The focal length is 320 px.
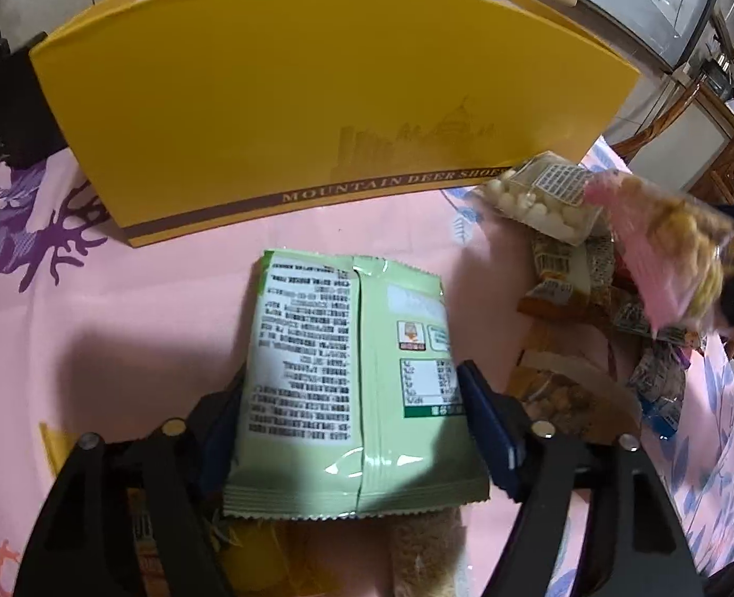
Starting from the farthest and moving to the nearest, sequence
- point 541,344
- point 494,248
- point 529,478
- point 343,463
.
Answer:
point 494,248
point 541,344
point 343,463
point 529,478

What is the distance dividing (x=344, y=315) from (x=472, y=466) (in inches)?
2.69

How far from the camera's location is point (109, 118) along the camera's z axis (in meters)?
0.075

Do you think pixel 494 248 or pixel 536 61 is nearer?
pixel 536 61

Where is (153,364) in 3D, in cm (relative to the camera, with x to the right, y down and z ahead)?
(-9.3, 3.0, 11.8)

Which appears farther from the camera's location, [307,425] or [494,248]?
[494,248]

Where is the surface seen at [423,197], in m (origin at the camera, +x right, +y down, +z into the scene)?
(0.034, -0.059, 0.182)

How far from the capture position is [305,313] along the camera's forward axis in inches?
4.37

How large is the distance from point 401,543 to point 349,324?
0.288 feet

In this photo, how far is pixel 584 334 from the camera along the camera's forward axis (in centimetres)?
15.9

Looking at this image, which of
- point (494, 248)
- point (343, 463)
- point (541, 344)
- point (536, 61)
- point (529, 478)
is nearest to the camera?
point (529, 478)

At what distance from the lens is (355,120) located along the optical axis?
121 millimetres

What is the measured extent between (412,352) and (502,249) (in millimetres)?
101

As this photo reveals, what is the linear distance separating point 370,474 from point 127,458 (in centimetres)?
7.0

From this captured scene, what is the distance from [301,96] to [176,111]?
0.048m

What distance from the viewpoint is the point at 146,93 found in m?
0.074

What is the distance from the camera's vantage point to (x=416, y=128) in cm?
13.4

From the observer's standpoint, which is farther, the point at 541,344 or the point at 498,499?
the point at 541,344

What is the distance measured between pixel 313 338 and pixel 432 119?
110mm

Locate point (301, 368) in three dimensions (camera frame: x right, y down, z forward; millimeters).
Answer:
(-21, 22, 99)

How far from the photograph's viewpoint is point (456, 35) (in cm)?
9.1

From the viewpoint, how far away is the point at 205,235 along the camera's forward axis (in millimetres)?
150

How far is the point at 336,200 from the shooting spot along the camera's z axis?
16.6 cm
